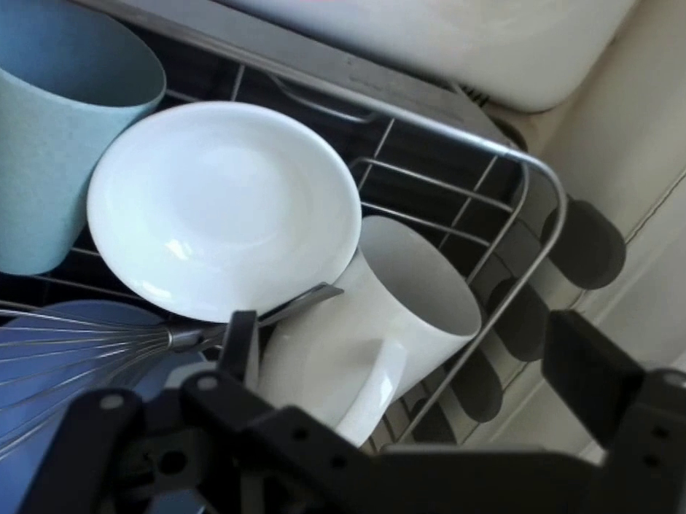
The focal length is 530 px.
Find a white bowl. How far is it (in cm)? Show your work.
Pixel: (223, 206)
Endpoints: (104, 259), (339, 156)
Span in the image = √((339 - 104)² + (259 - 156)²) = 257 px
True span ≈ 13.2 cm
Depth = focal length · true span / span in the image = 530 · 13.2 / 257 = 27.2 cm
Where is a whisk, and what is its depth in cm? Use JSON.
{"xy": [55, 352], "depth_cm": 32.7}
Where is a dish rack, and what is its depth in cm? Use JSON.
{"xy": [440, 170], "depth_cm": 34.0}
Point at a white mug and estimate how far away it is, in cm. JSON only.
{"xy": [349, 354], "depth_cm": 29.9}
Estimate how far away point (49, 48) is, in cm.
26.5
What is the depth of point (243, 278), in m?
0.31
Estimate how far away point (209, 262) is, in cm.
30.6
